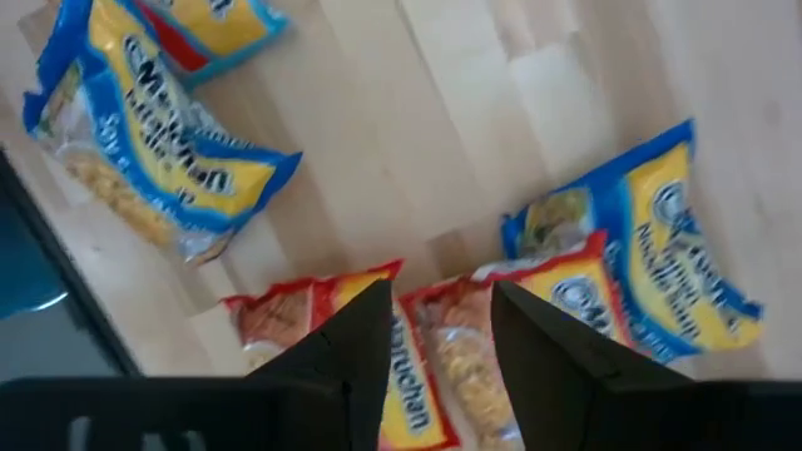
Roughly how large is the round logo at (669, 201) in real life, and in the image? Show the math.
Real size ≈ 2.0 cm
Edge pixels: (669, 183), (669, 223)
Size in the image = 223 − 183 = 40 px
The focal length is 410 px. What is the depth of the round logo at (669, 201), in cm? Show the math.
Distance from the camera = focal length × real size ÷ size in the image = 410 × 2.0 ÷ 40 = 20.5 cm
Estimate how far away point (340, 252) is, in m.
0.266
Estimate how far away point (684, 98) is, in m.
0.232
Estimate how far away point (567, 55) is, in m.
0.231
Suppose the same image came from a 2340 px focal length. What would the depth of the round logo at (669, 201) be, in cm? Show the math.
Distance from the camera = focal length × real size ÷ size in the image = 2340 × 2.0 ÷ 40 = 117.0 cm
